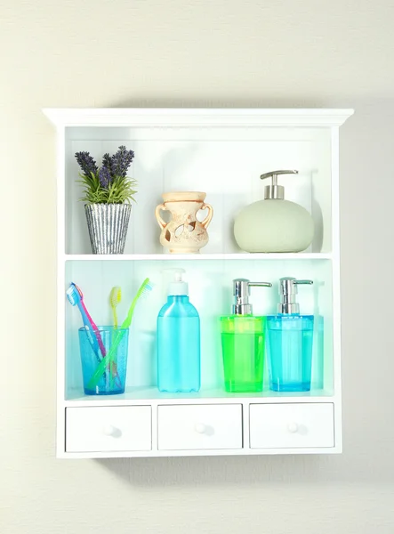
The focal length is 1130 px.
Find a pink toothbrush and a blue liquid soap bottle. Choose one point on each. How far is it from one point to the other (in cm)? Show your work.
Pink toothbrush: at (95, 331), depth ≈ 173.5 cm
Blue liquid soap bottle: at (178, 340), depth ≈ 175.2 cm
Gap in the image plane ≈ 12.8 cm
Depth gap = 175.2 − 173.5 = 1.7 cm
Straight-line distance = √(gap in the image plane² + depth gap²) = √(12.8² + 1.7²) = 12.9 cm
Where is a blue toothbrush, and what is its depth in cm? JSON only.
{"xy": [87, 323], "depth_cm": 174.0}
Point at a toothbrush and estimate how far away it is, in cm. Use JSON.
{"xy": [120, 335], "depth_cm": 173.5}
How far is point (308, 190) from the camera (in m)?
1.834
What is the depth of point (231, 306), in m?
1.796
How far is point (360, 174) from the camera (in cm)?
186.9
